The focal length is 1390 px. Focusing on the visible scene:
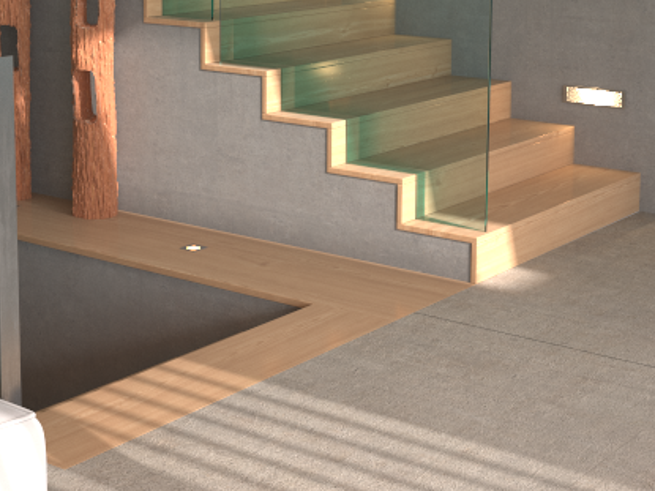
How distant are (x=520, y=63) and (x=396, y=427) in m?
2.98

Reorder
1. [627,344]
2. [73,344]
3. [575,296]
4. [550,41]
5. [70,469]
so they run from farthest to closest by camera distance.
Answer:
1. [550,41]
2. [73,344]
3. [575,296]
4. [627,344]
5. [70,469]

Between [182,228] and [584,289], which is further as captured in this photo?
[182,228]

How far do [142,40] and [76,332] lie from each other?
1.25 m

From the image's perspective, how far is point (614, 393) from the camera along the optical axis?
4.09 metres

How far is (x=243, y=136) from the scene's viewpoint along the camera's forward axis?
5625 millimetres

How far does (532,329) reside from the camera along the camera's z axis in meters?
4.63

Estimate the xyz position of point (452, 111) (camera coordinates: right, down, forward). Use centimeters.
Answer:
(46, -49, 512)

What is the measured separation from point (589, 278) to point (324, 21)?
54.9 inches

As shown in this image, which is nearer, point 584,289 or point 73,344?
point 584,289

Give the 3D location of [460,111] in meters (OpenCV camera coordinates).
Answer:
(0.48, -0.49, 5.10)

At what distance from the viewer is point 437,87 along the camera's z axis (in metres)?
5.13

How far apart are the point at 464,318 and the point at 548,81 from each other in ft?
6.43

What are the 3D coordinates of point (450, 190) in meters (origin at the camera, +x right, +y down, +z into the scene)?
(0.46, -0.21, 5.19)

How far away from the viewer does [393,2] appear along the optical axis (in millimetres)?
5169

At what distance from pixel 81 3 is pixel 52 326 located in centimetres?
135

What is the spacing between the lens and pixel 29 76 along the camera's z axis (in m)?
6.20

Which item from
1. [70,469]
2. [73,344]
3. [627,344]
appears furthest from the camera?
[73,344]

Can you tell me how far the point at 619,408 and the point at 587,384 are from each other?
0.19 m

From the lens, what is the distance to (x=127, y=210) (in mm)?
6107

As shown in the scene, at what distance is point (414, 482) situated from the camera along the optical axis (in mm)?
3497

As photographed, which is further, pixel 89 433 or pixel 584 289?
pixel 584 289

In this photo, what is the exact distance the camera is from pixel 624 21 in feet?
19.9
